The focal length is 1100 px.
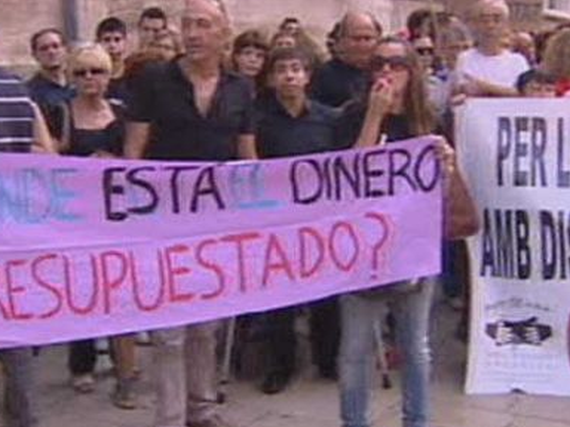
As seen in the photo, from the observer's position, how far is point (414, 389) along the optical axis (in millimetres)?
4294

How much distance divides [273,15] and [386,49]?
5712 millimetres

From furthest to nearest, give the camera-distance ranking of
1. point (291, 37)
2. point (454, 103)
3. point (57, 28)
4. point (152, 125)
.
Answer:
point (57, 28), point (291, 37), point (454, 103), point (152, 125)

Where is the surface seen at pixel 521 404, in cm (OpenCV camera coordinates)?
(106, 85, 493)

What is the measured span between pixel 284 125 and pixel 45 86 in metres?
1.29

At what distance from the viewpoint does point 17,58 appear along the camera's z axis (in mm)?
6956

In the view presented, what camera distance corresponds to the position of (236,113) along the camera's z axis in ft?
14.3

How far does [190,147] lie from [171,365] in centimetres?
84

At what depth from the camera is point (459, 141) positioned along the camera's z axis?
200 inches

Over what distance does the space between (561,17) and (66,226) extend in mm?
13789

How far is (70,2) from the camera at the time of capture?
7.34m

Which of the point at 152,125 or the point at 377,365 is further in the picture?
the point at 377,365

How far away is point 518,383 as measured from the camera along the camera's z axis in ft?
16.5

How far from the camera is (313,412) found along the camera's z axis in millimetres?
4854

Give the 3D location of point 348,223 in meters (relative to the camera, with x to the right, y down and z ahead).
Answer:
(0.25, 0.04, 4.40)

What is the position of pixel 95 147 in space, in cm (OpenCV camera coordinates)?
(-83, -29, 487)

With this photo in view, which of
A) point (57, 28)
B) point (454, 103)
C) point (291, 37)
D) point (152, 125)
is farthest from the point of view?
point (57, 28)

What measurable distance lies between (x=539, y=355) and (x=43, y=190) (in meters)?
2.39

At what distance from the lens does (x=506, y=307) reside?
199 inches

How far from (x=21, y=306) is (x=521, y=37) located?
5.03 meters

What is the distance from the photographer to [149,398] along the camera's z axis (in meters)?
5.07

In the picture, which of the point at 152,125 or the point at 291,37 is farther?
the point at 291,37

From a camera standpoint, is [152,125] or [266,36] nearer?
[152,125]
